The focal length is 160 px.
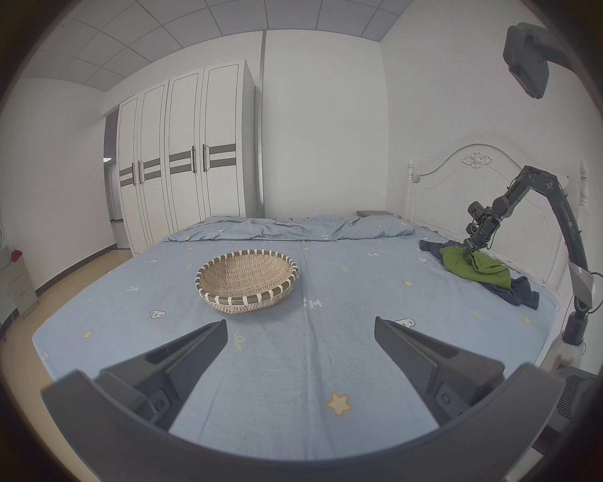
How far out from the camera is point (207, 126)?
1.103 m

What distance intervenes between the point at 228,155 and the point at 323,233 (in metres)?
1.047

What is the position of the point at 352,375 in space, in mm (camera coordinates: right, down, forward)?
(86, 224, 216)

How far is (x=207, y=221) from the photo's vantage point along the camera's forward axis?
1158 millimetres

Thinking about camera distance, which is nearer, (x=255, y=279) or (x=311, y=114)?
(x=255, y=279)

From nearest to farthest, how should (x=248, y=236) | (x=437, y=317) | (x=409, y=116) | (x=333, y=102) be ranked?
(x=437, y=317)
(x=248, y=236)
(x=409, y=116)
(x=333, y=102)

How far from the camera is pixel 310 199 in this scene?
6.172 ft

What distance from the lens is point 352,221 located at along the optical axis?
102.9 centimetres

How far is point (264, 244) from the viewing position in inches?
32.46

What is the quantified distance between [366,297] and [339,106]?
2.065 meters

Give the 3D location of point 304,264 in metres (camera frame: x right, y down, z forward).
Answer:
(0.011, 0.087, 0.610)

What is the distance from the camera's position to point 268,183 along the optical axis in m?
1.797

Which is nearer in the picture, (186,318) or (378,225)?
(186,318)

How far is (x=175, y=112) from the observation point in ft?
3.315

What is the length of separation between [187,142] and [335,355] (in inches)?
69.39

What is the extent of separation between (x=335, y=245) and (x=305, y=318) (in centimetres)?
51.8

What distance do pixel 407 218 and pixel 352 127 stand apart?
3.985 ft

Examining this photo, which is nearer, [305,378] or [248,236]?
[305,378]

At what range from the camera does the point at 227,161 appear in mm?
1226

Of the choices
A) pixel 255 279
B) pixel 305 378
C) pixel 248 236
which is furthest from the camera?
pixel 248 236

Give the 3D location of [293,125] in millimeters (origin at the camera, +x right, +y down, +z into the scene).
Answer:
(-88, -1303, 1598)

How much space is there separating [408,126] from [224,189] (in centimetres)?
187.3

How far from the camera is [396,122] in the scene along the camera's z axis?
142.7cm
